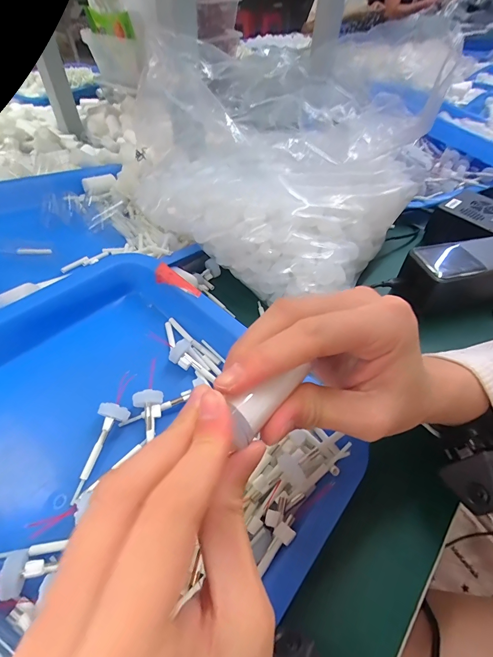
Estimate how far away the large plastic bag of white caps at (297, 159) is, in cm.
36.5
